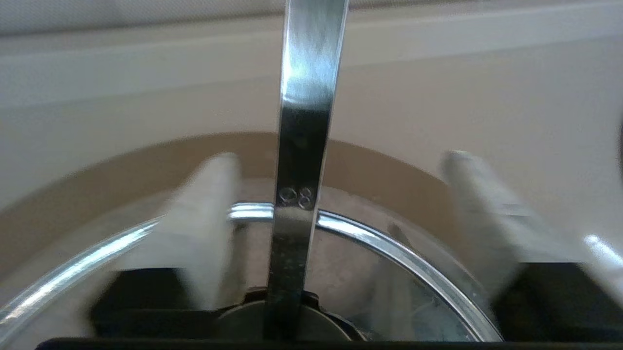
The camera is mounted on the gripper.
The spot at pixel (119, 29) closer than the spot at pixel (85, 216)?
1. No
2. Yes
1. No
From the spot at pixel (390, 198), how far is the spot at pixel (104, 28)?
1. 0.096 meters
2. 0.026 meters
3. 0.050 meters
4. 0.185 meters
4. 0.185 meters
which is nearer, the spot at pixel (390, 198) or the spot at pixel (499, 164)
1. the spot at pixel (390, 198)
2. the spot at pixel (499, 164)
1. the spot at pixel (390, 198)
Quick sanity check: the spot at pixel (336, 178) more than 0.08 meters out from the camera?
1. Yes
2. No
1. Yes
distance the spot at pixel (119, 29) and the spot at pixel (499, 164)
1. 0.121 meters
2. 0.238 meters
2. 0.238 meters
